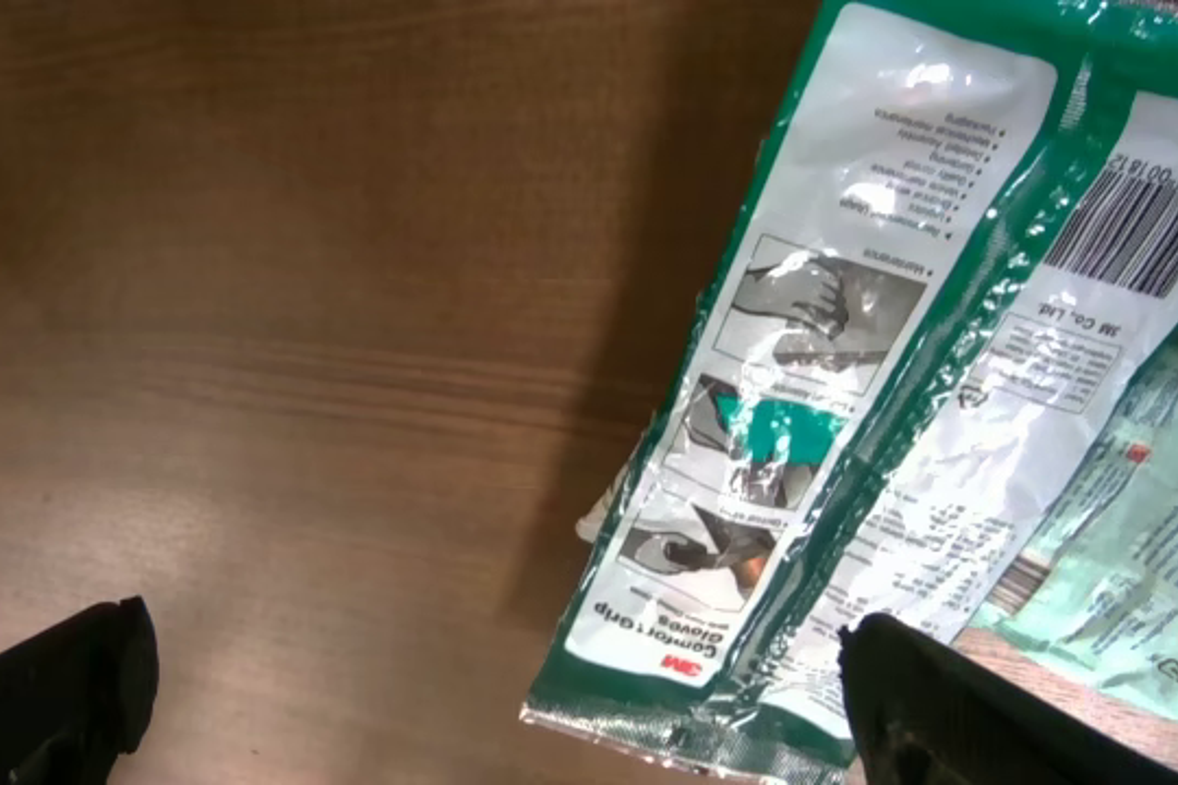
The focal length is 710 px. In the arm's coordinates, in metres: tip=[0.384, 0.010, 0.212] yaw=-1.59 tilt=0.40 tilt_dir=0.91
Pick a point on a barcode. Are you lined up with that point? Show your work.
Barcode: pixel (1124, 240)
Going straight down, the gripper lands at: (658, 378)
Gap right in the image ≈ 0.133 m
Gap up in the image ≈ 0.057 m
Image right, in the arm's axes = (cos(yaw), sin(yaw)) = (cos(-1.59), sin(-1.59)) = (-0.019, -1.000)
Image up, in the arm's axes = (-sin(yaw), cos(yaw)) = (1.000, -0.019)
Move = gap right × image right + gap up × image up = 0.133 × (-0.019, -1.000) + 0.057 × (1.000, -0.019) = (0.054, -0.134) m
New position = tip + move = (0.384, 0.010) + (0.054, -0.134) = (0.438, -0.124) m
Length of the move = √(0.054² + (-0.134)²) = 0.144 m
Lined up (within 0.02 m)? 0.144 ≥ 0.02, so no
